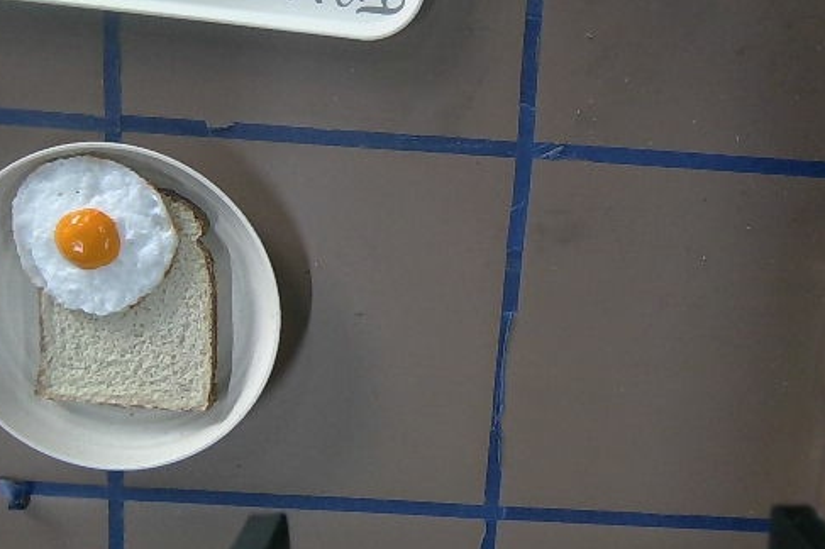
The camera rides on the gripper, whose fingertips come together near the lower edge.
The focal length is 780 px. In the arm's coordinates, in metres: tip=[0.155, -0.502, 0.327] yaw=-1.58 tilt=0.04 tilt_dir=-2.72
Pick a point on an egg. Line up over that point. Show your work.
Egg: pixel (95, 234)
Where the gripper would land: (477, 266)
Offset right in the picture: about -0.215 m
Offset up in the picture: about 0.028 m
Picture right, in the arm's axes = (cos(yaw), sin(yaw)) = (cos(-1.58), sin(-1.58)) = (-0.009, -1.000)
Picture up, in the arm's axes = (-sin(yaw), cos(yaw)) = (1.000, -0.009)
Move = offset right * picture right + offset up * picture up = -0.215 * (-0.009, -1.000) + 0.028 * (1.000, -0.009) = (0.030, 0.215) m
New position = tip + move = (0.155, -0.502) + (0.030, 0.215) = (0.185, -0.287) m
Length of the move = sqrt(0.030^2 + 0.215^2) = 0.217 m
Lined up before the move (within 0.02 m)? 0.217 >= 0.02, so no
